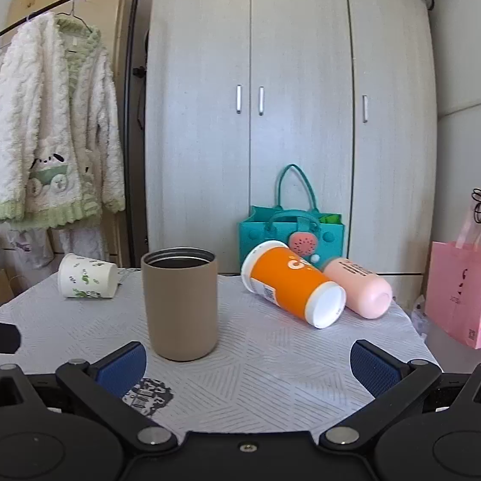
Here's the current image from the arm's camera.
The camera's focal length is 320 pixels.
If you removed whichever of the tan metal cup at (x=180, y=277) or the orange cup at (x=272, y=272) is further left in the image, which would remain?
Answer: the orange cup
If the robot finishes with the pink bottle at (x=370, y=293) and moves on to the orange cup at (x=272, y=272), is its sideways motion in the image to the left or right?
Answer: left
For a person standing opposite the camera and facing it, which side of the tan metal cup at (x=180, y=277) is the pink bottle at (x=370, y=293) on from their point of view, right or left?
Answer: left
